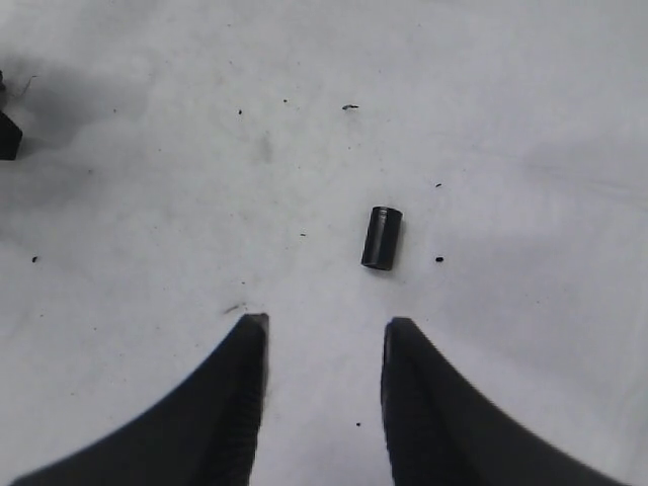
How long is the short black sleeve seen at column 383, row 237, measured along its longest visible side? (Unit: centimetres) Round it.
Estimated 4 centimetres.

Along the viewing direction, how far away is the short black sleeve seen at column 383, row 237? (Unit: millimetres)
Depth: 280 millimetres.

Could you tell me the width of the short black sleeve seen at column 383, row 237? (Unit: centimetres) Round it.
2 centimetres

